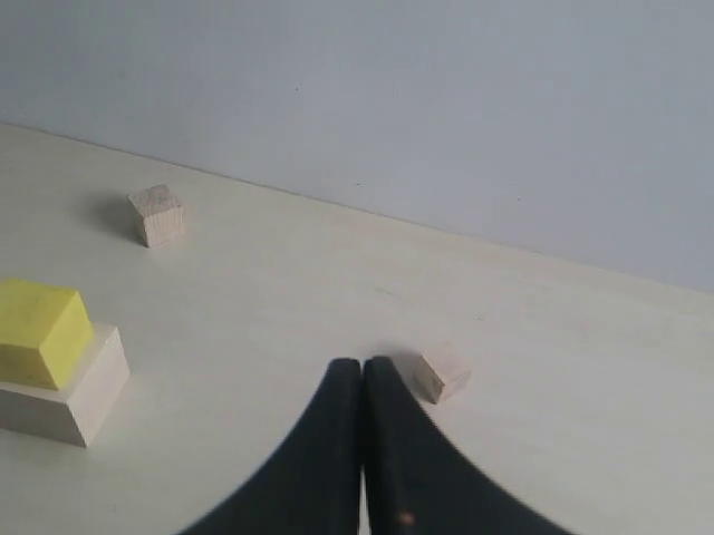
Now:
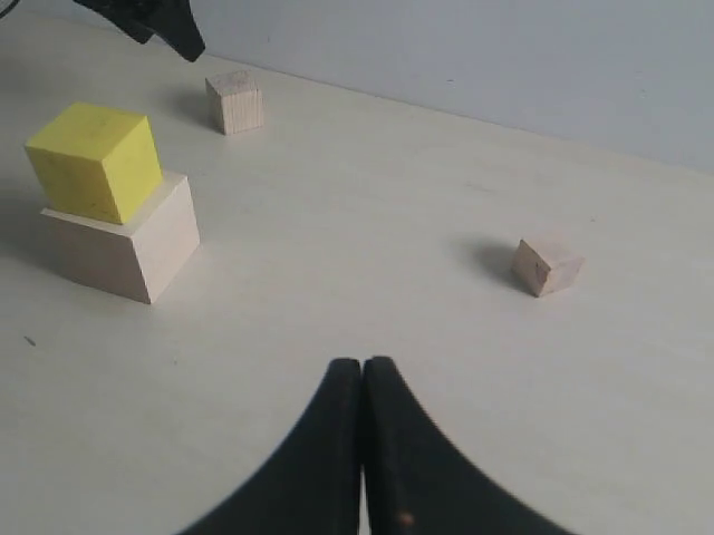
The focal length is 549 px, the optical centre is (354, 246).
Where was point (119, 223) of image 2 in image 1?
[55, 389]
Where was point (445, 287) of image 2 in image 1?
hidden
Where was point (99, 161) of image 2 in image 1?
[37, 348]
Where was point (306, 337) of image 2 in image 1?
[234, 467]
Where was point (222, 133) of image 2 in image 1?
[145, 245]
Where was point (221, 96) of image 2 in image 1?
[143, 216]
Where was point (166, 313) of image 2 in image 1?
[102, 456]
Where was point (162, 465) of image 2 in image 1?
out of view
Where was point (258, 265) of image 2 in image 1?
[187, 394]
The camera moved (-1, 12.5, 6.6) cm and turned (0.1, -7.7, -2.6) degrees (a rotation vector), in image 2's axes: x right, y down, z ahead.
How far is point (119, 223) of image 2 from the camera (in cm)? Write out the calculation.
In image 1: (55, 389)
Lens distortion: small
With the camera's turn undone = (55, 389) rotated by (-0.1, 7.7, 2.6) degrees = (139, 370)
Shift in y = 370 − 223 = 147 px
Pixels from centre = 370 − 246 = 124 px
Depth = (focal length × move down − pixels from centre × move ahead) ÷ shift = (549 × 12.5 − 124 × 6.6) ÷ 147 = (6862.5 − 818.4) ÷ 147 = 6044.1 ÷ 147 = 41.1 cm
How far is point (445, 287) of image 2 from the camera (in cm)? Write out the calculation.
In image 1: hidden, so can't triangulate
Depth ≈ 49.7 cm
